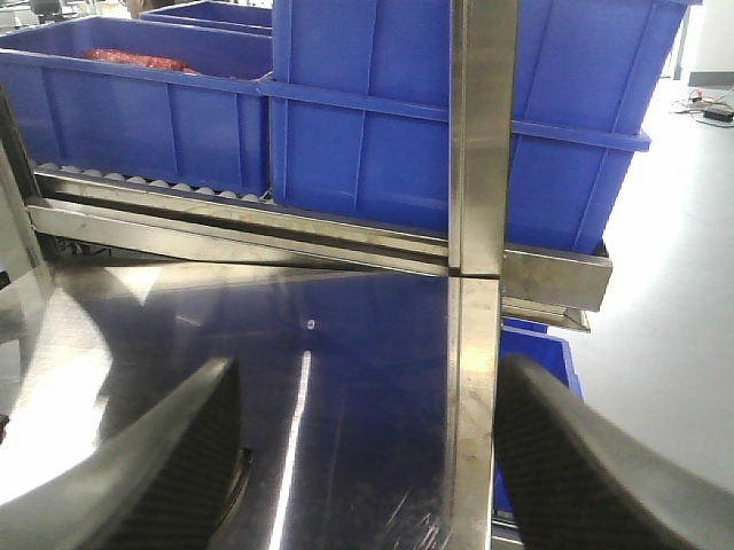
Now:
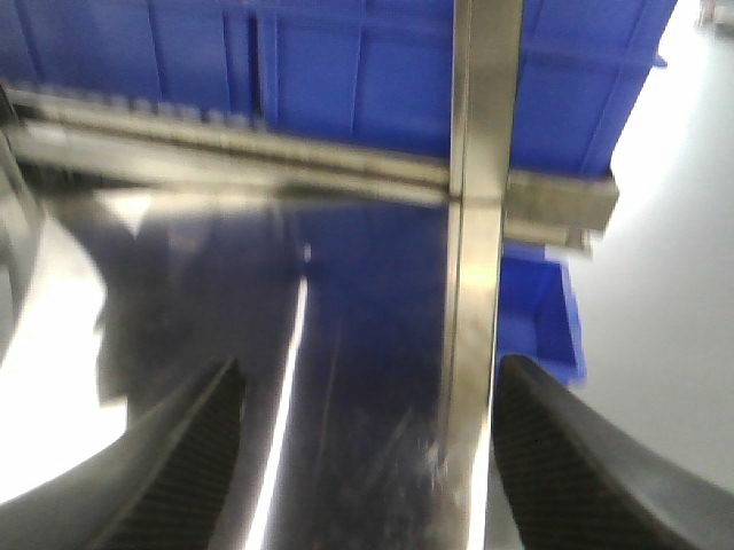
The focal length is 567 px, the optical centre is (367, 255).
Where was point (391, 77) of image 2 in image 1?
[393, 157]
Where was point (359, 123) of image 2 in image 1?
[362, 199]
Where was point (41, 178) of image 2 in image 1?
[58, 251]
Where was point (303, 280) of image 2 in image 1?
[306, 350]
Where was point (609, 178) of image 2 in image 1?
[602, 252]
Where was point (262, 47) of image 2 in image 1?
[272, 130]
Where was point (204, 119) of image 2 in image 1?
[216, 196]
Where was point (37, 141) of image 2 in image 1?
[57, 216]
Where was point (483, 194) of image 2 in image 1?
[481, 265]
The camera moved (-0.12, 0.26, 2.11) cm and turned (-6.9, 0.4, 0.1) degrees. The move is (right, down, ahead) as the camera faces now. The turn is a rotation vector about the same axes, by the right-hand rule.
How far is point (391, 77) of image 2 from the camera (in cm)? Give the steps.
In image 1: (393, 157)
Lens distortion: small
Without the rotation = (393, 157) rotated by (6.9, -0.4, -0.1) degrees = (389, 85)
Parallax in y = 85 − 77 = 8 px, too small to triangulate
Depth ≈ 67.8 cm
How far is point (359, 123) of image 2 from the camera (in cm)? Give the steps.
In image 1: (362, 199)
Lens distortion: small
Without the rotation = (362, 199) rotated by (6.9, -0.4, -0.1) degrees = (358, 129)
Parallax in y = 129 − 123 = 6 px, too small to triangulate
Depth ≈ 72.3 cm
